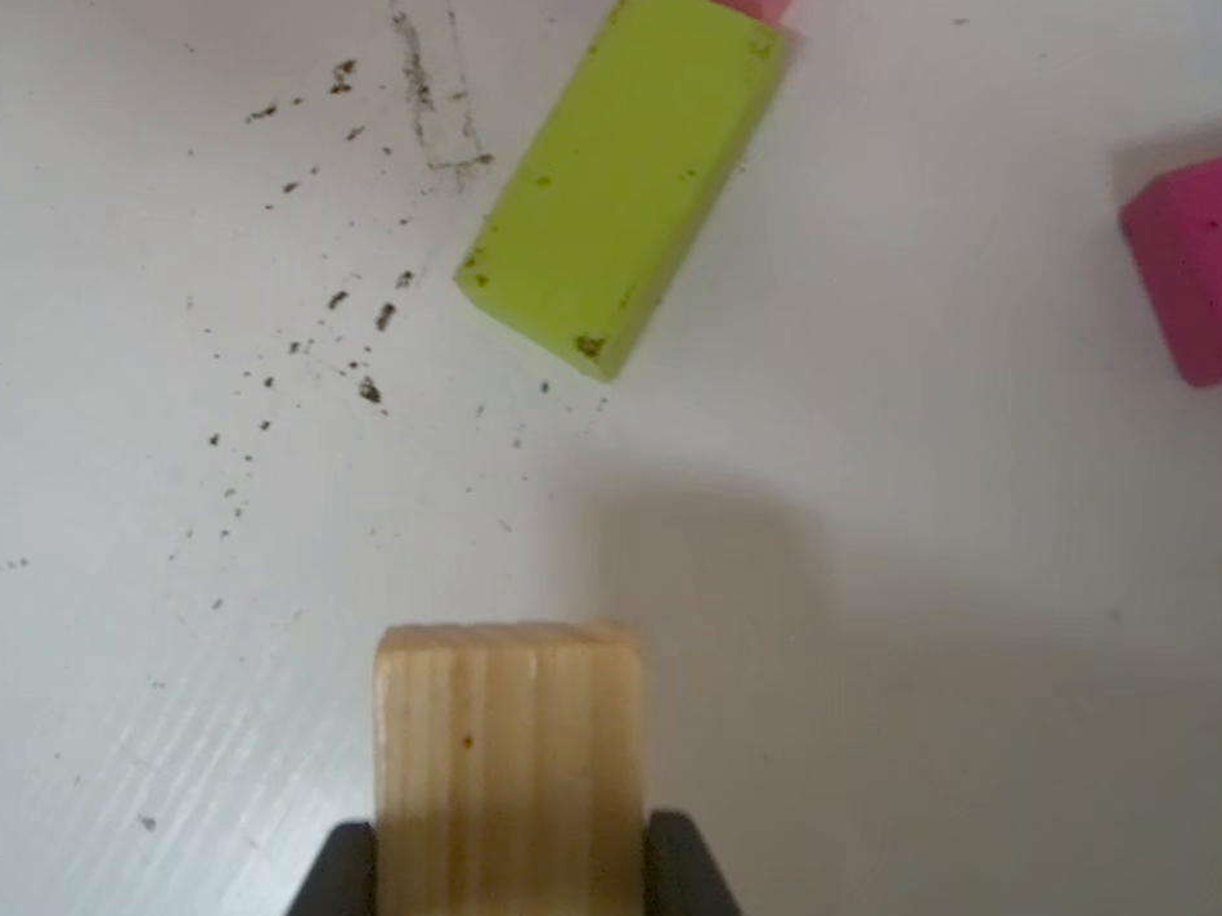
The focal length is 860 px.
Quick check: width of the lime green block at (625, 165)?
0.032 metres
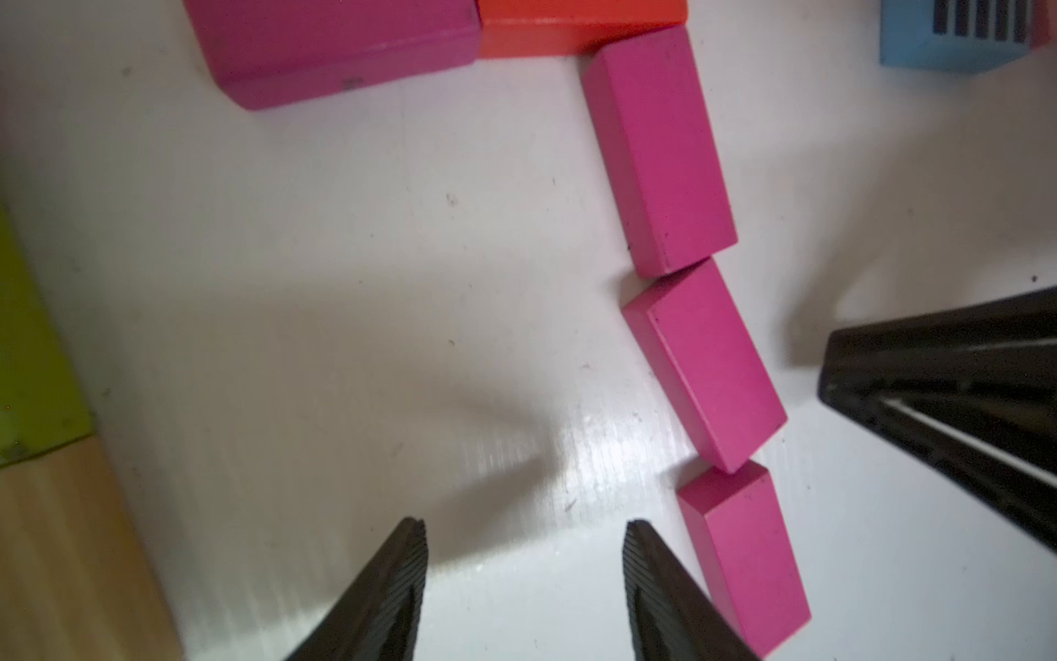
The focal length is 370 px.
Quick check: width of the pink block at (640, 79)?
0.031 metres
